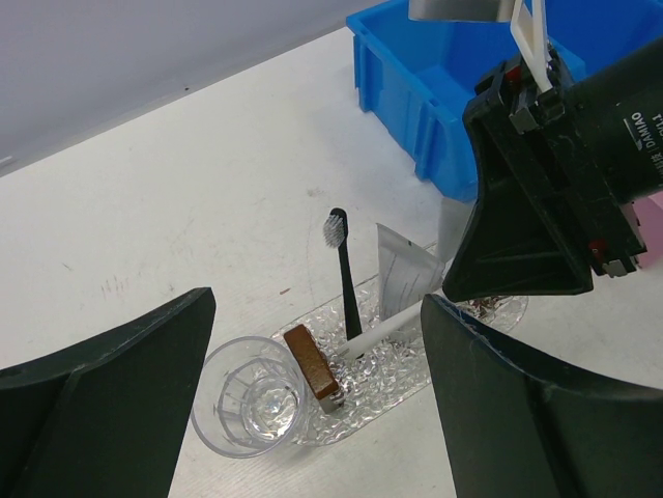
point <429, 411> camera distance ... 35.9 centimetres
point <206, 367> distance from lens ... 30.3 centimetres
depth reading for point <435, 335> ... 12.9 centimetres
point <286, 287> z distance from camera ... 42.8 centimetres
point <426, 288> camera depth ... 26.2 centimetres
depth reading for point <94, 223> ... 48.8 centimetres
